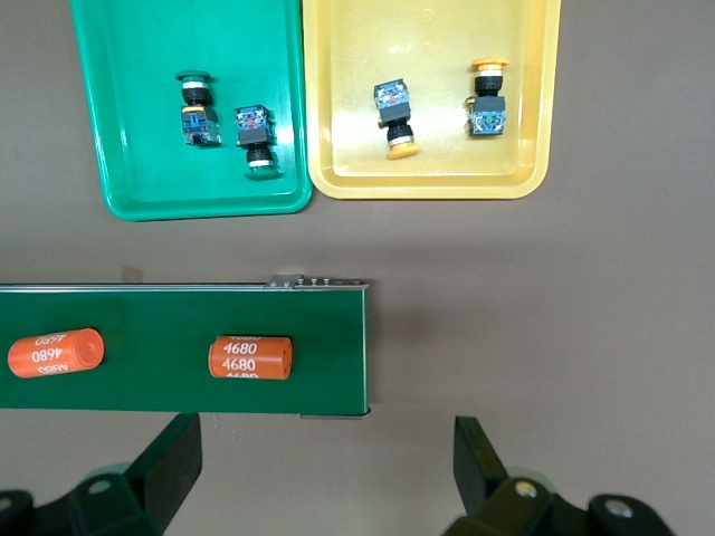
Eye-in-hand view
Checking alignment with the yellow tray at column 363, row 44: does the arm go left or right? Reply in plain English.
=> The lateral correction needed for the yellow tray at column 363, row 44 is to the right.
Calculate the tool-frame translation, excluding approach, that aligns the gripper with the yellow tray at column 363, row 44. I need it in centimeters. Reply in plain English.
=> In gripper coordinates, pointing the fingers straight at the yellow tray at column 363, row 44 calls for a shift of 1.8 centimeters to the right and 27.5 centimeters up.
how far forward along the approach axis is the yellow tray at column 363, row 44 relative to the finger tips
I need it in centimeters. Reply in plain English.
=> In the gripper's forward direction, the gap from the tips to the yellow tray at column 363, row 44 measures 35.3 centimeters.
